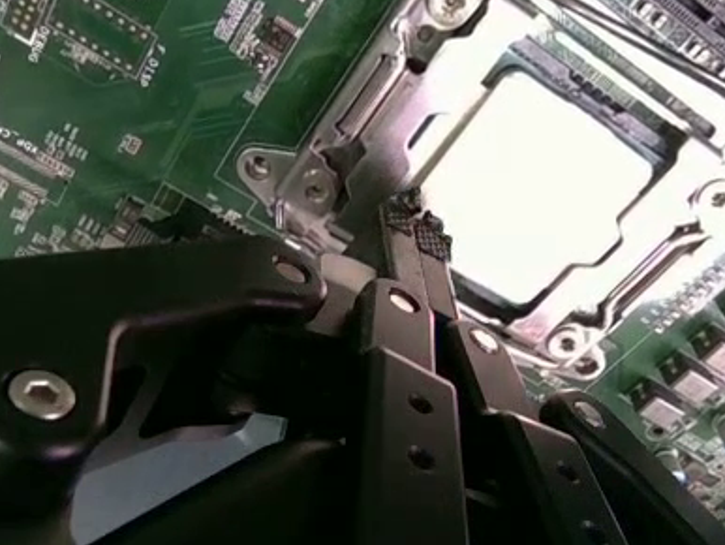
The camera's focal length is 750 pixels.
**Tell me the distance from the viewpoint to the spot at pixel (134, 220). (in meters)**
About 0.169 m

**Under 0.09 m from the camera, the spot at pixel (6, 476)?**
Yes

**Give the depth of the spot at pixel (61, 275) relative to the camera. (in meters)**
About 0.087 m

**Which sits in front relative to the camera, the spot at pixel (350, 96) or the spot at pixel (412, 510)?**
The spot at pixel (412, 510)

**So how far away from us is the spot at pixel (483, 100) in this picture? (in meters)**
About 0.144 m

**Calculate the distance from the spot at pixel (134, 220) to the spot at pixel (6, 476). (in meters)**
About 0.109 m

